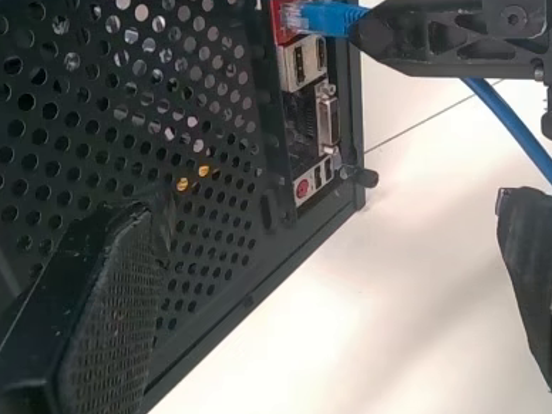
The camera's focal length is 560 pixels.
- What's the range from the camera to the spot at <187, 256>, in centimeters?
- 22.1 cm
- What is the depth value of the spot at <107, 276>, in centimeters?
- 7.3 cm
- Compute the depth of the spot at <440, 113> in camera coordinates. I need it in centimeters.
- 38.5 cm
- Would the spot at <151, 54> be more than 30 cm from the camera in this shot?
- no
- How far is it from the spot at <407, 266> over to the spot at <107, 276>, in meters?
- 0.224 m
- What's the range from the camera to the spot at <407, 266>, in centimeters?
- 27.9 cm
